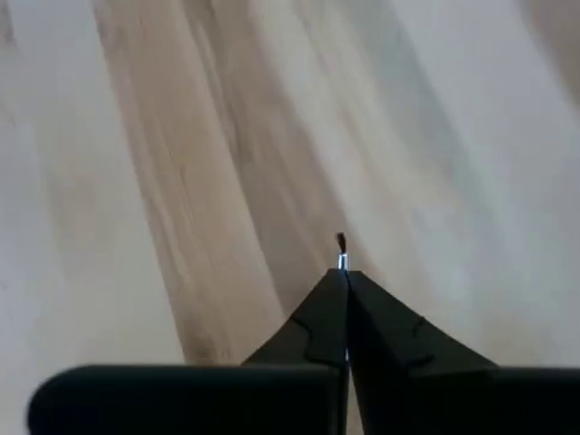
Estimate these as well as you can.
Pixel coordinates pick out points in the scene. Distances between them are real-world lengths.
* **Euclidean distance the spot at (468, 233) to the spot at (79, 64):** 18.6 centimetres.
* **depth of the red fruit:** Not visible.
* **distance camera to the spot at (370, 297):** 8.5 centimetres.
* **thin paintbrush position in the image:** (342, 251)
